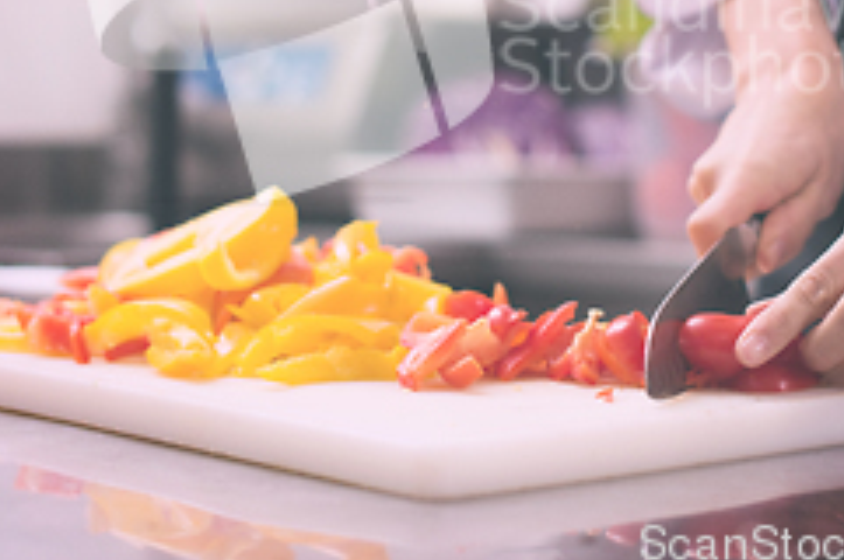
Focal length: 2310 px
Checking the sliced yellow pepper seen at [204, 250] against the white cutting board seen at [407, 418], the farther from the camera turns out to be the sliced yellow pepper.
From the camera's viewpoint, the closer of the surface at [691, 40] and the kitchen knife seen at [698, 299] is the kitchen knife seen at [698, 299].
In this image, the depth of the surface at [537, 348] is roughly 93 cm.
The distance from the camera to the surface at [393, 309] is 96 cm.
The surface at [786, 323] appears at a camera distance of 88 cm.
distance from the white cutting board seen at [407, 418] to the kitchen knife seen at [698, 299] is roughly 14 cm
